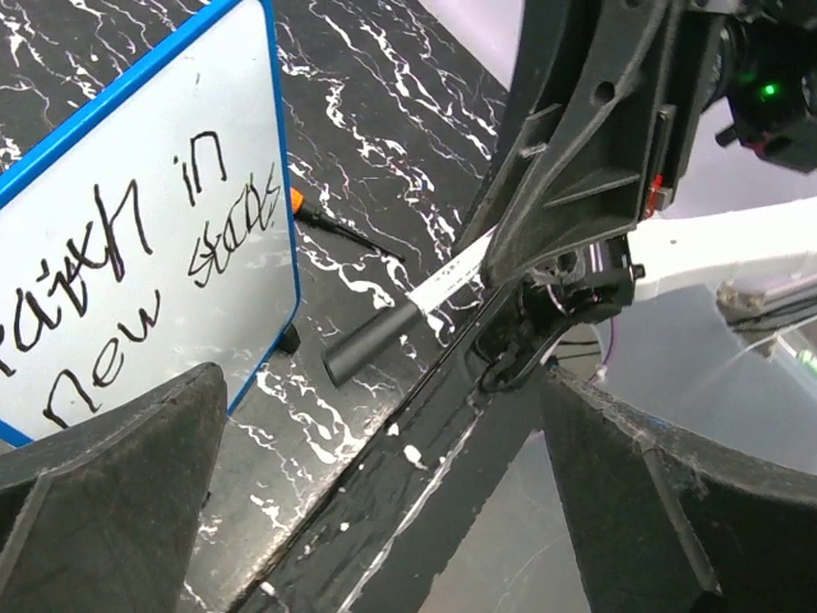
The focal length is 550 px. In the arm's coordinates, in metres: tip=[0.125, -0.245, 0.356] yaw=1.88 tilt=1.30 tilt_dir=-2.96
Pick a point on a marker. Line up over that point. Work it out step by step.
Marker: at (364, 344)
Going straight down, the gripper lands at: (213, 486)
Offset right in the image ≈ 0.008 m
Offset up in the image ≈ 0.022 m
Image right, in the arm's axes = (cos(yaw), sin(yaw)) = (cos(1.88), sin(1.88)) = (-0.304, 0.953)
Image up, in the arm's axes = (-sin(yaw), cos(yaw)) = (-0.953, -0.304)
Move = offset right * image right + offset up * image up = 0.008 * (-0.304, 0.953) + 0.022 * (-0.953, -0.304) = (-0.023, 0.001) m
New position = tip + move = (0.125, -0.245) + (-0.023, 0.001) = (0.102, -0.244) m
Distance to move = sqrt((-0.023)^2 + 0.001^2) = 0.023 m
Lined up before moving (within 0.02 m)? 0.023 >= 0.02, so no
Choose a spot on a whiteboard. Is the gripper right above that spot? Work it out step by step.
Whiteboard: at (104, 277)
Going straight down, the gripper lands at: (213, 486)
Offset right in the image ≈ -0.083 m
Offset up in the image ≈ 0.063 m
Image right, in the arm's axes = (cos(yaw), sin(yaw)) = (cos(1.88), sin(1.88)) = (-0.304, 0.953)
Image up, in the arm's axes = (-sin(yaw), cos(yaw)) = (-0.953, -0.304)
Move = offset right * image right + offset up * image up = -0.083 * (-0.304, 0.953) + 0.063 * (-0.953, -0.304) = (-0.035, -0.098) m
New position = tip + move = (0.125, -0.245) + (-0.035, -0.098) = (0.090, -0.343) m
Distance to move = sqrt((-0.035)^2 + (-0.098)^2) = 0.104 m
Lined up (within 0.02 m)? 0.104 >= 0.02, so no
